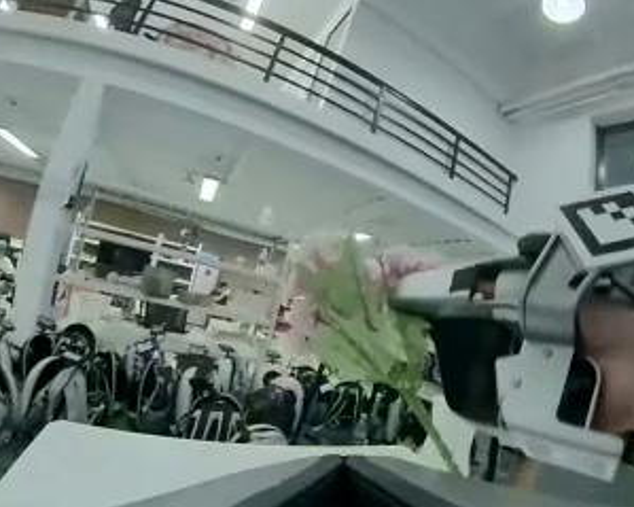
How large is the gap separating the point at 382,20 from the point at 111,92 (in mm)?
3364

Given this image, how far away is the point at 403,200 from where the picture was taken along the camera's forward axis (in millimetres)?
3537

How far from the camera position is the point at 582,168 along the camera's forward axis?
351.8 cm

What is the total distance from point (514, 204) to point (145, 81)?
4820 millimetres

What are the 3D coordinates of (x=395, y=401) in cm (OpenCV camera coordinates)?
(62.5, 118.3, 233.6)

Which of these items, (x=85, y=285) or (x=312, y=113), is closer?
(x=85, y=285)

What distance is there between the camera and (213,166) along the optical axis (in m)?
4.096

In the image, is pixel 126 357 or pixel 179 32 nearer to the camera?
pixel 126 357

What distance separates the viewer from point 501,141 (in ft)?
14.821

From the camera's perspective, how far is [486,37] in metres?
3.902

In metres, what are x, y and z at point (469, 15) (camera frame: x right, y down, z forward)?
(2.004, -3.341, 3.720)

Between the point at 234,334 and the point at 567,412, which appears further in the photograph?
the point at 234,334

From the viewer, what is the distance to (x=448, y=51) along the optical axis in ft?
13.259

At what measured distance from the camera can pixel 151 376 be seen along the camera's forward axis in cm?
169.6

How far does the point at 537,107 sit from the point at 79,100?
550.0 cm

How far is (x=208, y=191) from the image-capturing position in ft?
14.567

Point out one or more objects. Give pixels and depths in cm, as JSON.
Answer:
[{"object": "flowers", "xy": [350, 300], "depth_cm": 22.1}]

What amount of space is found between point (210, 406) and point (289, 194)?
3452 millimetres
